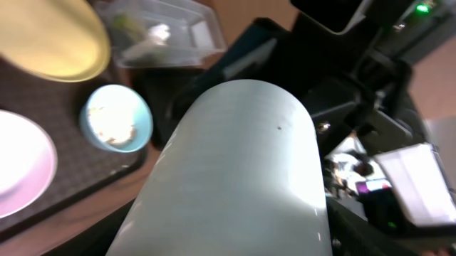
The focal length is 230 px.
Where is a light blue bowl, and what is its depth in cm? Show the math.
Location: (112, 94)
Opposite edges: (81, 111), (152, 125)
Apparent size = sqrt((152 - 81)**2 + (125 - 111)**2) = 72 px
Actual size ~ 12.0 cm
Depth = focal length * actual size / apparent size = 230 * 12.0 / 72 = 38.3 cm
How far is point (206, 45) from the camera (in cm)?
74.1
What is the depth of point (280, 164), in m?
0.078
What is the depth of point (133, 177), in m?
0.444
